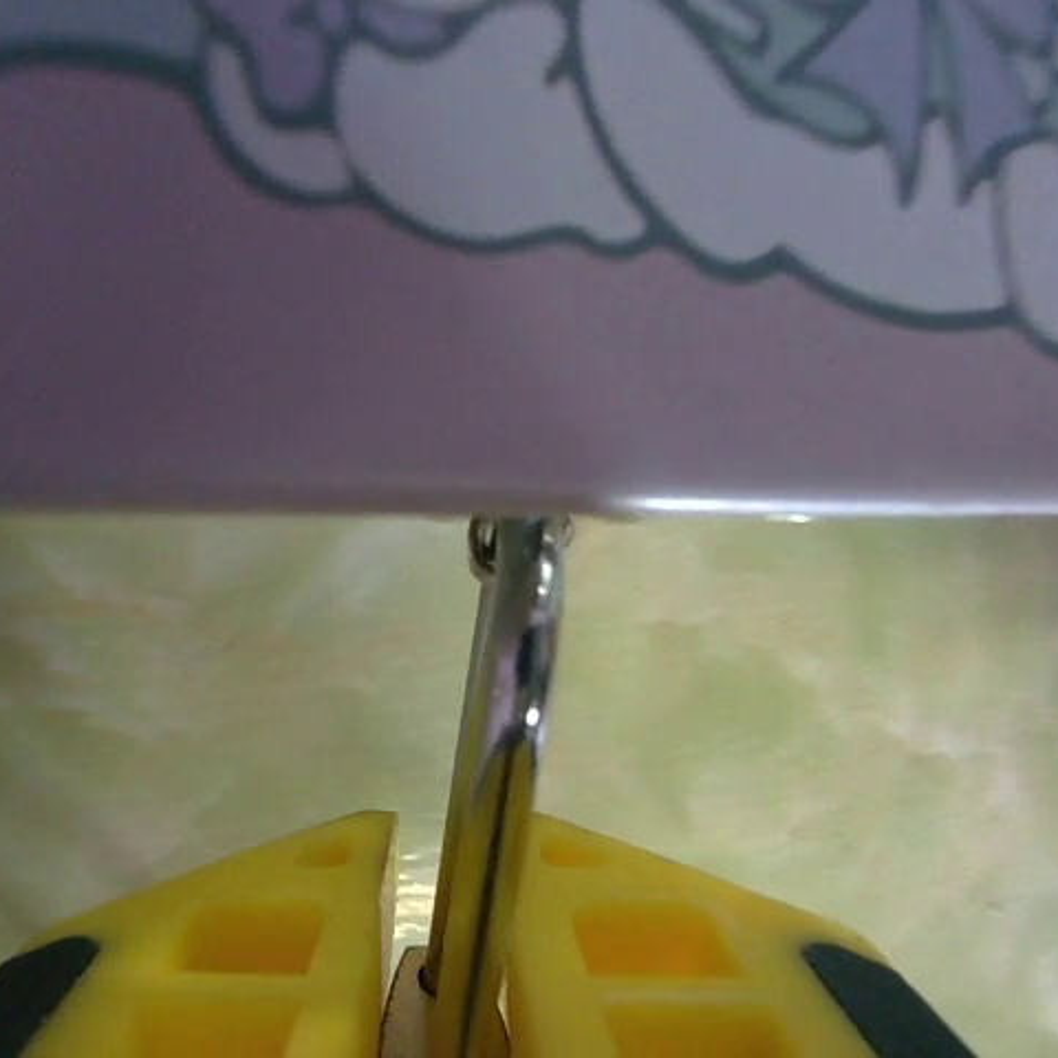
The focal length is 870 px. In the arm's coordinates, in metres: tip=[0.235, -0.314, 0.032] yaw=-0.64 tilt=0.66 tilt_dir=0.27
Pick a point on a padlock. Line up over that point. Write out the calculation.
Padlock: at (505, 706)
Spot straight below the gripper: (385, 759)
Gap right in the image ≈ -0.009 m (measured parallel to the ground, though from here the point appears right of the landing spot)
Gap up in the image ≈ 0.017 m
Image right, in the arm's axes = (cos(yaw), sin(yaw)) = (cos(-0.64), sin(-0.64)) = (0.802, -0.597)
Image up, in the arm's axes = (-sin(yaw), cos(yaw)) = (0.597, 0.802)
Move = gap right * image right + gap up * image up = -0.009 * (0.802, -0.597) + 0.017 * (0.597, 0.802) = (0.003, 0.019) m
Goal = tip + move = (0.235, -0.314) + (0.003, 0.019) = (0.238, -0.295) m
Length of the move = sqrt(0.003^2 + 0.019^2) = 0.019 m
Already lined up (within 0.02 m)? 0.019 < 0.02, so yes
